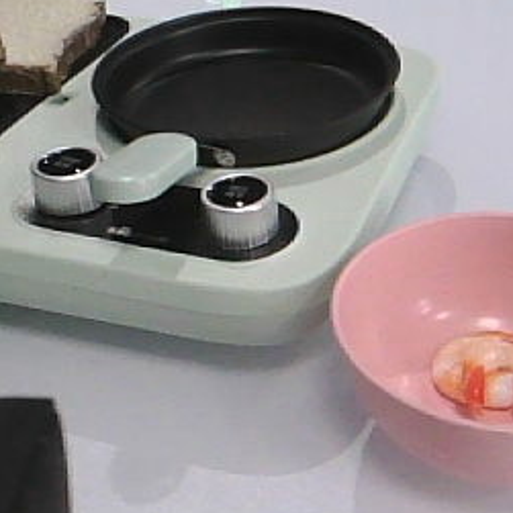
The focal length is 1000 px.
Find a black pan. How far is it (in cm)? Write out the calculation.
Location: (270, 84)
Edge pixels: (95, 95), (395, 79)
Size in the image = sqrt((395 - 95)^2 + (95 - 79)^2) = 300 px
True size ≈ 15.7 cm
Depth = focal length * true size / size in the image = 1000 * 15.7 / 300 = 52.3 cm
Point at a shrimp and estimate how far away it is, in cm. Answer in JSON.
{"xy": [487, 370], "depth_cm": 40.7}
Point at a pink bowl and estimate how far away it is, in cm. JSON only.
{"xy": [442, 278], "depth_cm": 43.5}
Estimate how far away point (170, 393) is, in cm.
44.0
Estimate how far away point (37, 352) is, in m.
0.468
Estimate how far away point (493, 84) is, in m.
0.682
